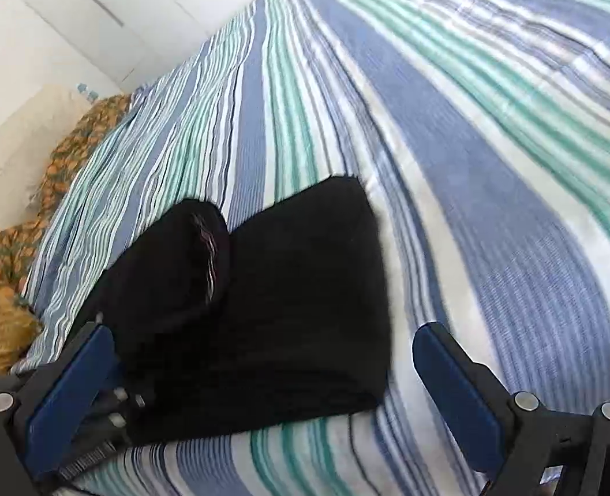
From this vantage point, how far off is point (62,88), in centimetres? 147.4 cm from the camera.
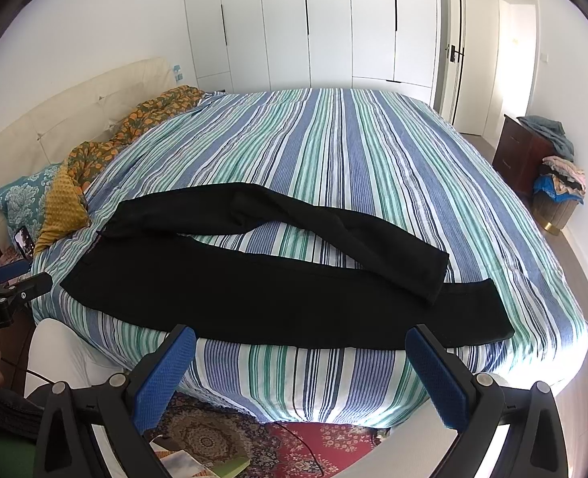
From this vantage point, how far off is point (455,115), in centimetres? 206.7 cm from the camera.
